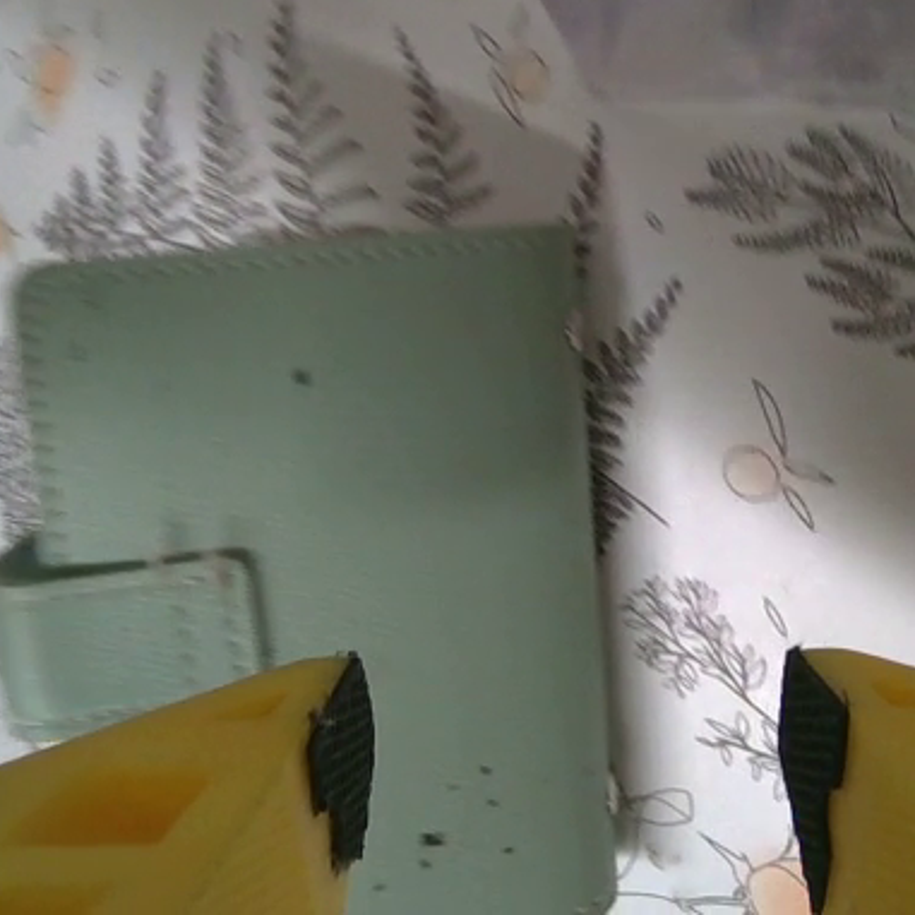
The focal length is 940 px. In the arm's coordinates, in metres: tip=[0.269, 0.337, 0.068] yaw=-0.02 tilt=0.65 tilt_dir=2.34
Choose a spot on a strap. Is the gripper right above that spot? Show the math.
Strap: pixel (97, 644)
Spot straight below the gripper: (746, 574)
Error right in the image ≈ -0.071 m
Error up in the image ≈ -0.003 m
Image right, in the arm's axes = (cos(yaw), sin(yaw)) = (cos(-0.02), sin(-0.02)) = (1.000, -0.020)
Image up, in the arm's axes = (-sin(yaw), cos(yaw)) = (0.020, 1.000)
Move = error right · image right + error up · image up = -0.071 · (1.000, -0.020) + (-0.003) · (0.020, 1.000) = (-0.071, -0.002) m
Goal = tip + move = (0.269, 0.337) + (-0.071, -0.002) = (0.198, 0.335) m
Length of the move = √((-0.071)² + (-0.002)²) = 0.071 m
Lined up (within 0.02 m)? 0.071 ≥ 0.02, so no
